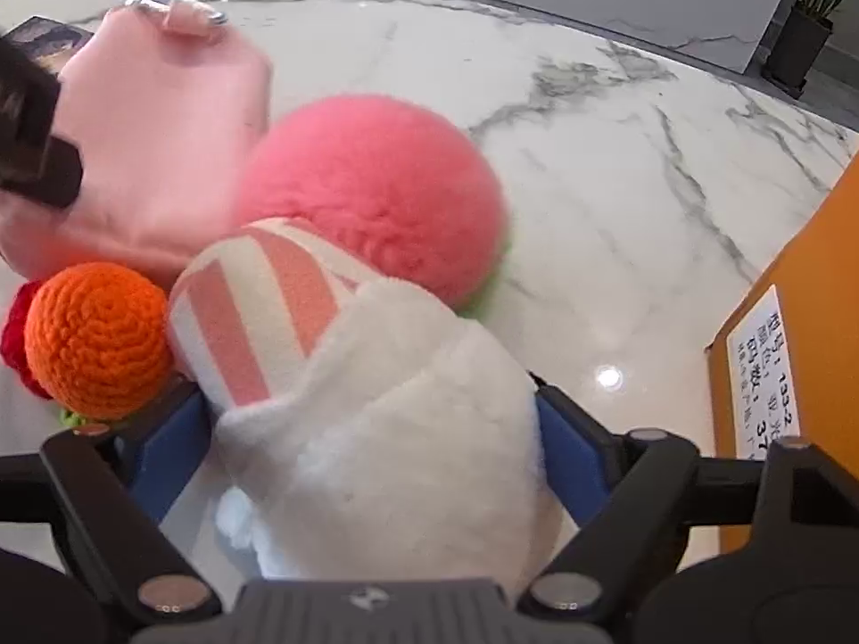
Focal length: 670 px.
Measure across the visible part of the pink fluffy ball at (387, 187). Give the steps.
Actual size ~ 7.4 cm
Edges: (263, 140), (504, 232)
Size in the image = sqrt((504 - 263)**2 + (232 - 140)**2) = 258 px
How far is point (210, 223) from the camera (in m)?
0.189
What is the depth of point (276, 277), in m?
0.125
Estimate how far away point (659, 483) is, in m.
0.078
